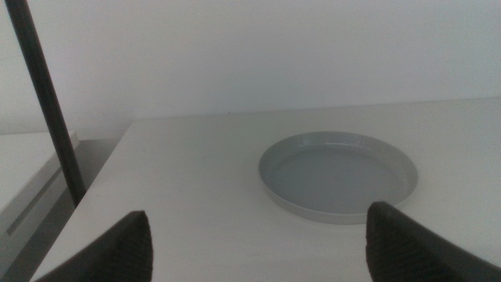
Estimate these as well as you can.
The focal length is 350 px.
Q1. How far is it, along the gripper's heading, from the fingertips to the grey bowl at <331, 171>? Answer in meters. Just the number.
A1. 0.305

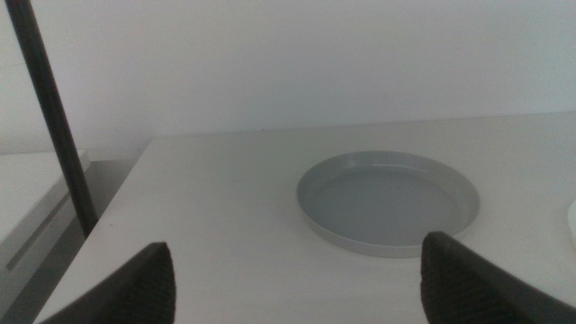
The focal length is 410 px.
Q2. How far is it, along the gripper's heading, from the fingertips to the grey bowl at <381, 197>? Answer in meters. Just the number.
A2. 0.305

